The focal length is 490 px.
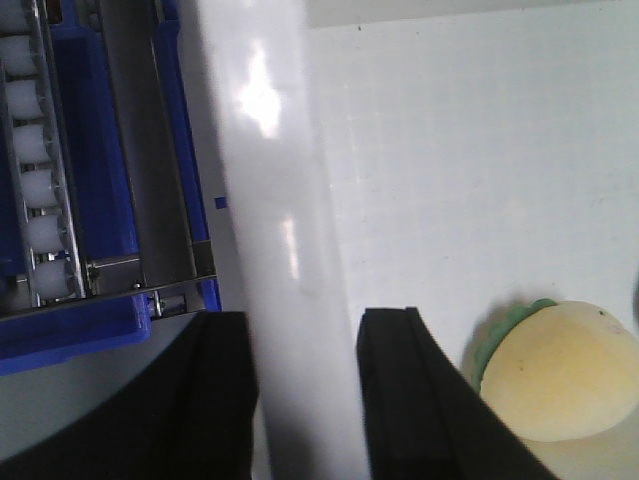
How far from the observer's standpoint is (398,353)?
9.0cm

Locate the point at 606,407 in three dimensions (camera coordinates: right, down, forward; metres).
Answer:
(0.160, 0.101, 0.265)

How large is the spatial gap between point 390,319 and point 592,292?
0.29 m

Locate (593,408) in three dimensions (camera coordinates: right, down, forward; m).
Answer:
(0.153, 0.101, 0.266)

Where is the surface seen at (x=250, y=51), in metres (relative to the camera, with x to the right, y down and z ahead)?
(-0.008, -0.024, 0.070)

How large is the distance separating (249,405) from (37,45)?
393mm

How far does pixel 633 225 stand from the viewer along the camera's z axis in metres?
0.34

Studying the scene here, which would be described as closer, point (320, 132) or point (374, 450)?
point (374, 450)

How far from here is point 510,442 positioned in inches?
2.72

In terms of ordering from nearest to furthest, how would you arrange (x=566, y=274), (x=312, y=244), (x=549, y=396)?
(x=312, y=244), (x=549, y=396), (x=566, y=274)

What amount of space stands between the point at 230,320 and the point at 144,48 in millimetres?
342

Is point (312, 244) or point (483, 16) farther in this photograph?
point (483, 16)

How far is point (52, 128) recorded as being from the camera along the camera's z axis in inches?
14.86

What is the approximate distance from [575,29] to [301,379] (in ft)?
1.10

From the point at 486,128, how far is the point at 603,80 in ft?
0.30

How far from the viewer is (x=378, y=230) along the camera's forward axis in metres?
0.30

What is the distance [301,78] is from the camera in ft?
0.24

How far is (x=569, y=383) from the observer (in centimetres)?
27.0

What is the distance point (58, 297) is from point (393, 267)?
0.816 feet

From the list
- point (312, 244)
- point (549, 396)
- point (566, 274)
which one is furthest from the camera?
point (566, 274)

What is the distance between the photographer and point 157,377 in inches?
3.22

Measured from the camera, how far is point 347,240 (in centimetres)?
29.3

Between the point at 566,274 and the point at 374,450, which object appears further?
the point at 566,274
